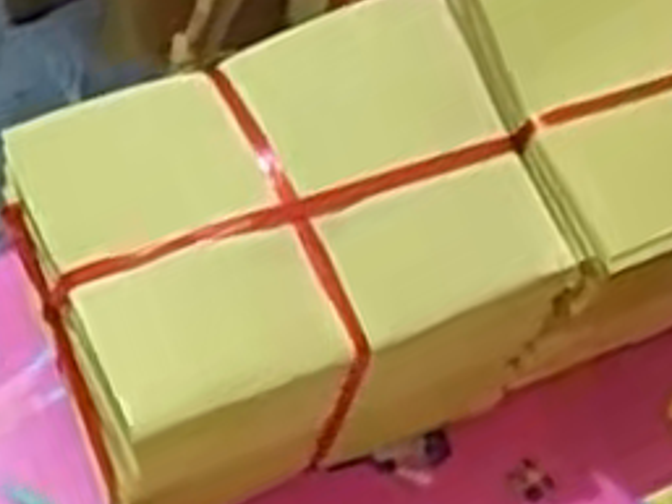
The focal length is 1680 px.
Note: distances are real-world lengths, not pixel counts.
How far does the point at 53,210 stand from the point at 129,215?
0.027 meters

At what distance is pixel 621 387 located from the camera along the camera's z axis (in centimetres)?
67.3

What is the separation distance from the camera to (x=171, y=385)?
1.760 feet

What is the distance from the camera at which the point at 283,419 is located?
56.3 centimetres

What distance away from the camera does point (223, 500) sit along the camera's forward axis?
63.1 cm

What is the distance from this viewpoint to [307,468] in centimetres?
64.9

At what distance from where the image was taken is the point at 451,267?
593 millimetres

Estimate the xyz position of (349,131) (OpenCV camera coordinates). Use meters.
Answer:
(0.004, -0.042, 0.602)

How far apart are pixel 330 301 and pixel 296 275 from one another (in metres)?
0.014

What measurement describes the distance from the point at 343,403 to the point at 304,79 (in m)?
0.114

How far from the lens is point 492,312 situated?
0.569m

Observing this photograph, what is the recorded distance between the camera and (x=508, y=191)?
1.907 ft

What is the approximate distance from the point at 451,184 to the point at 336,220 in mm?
41

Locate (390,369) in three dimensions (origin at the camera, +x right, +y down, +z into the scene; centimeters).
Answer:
(1.9, 4.0, 57.6)

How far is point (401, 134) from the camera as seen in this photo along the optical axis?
1.986 ft

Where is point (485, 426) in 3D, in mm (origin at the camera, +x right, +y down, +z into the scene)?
(59, 69, 664)

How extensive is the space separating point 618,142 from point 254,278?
0.138 metres
